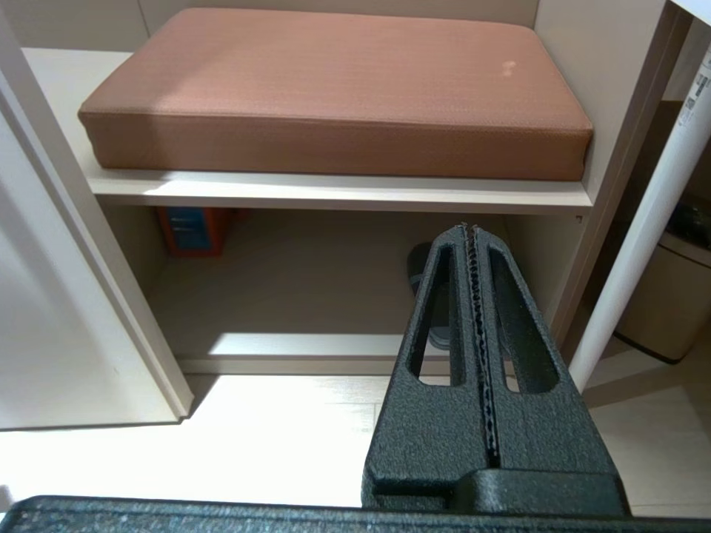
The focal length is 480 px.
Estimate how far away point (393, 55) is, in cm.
77.6
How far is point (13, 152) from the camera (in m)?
0.479
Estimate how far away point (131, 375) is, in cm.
73.6
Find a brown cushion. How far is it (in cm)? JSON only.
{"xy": [262, 91], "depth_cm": 65.4}
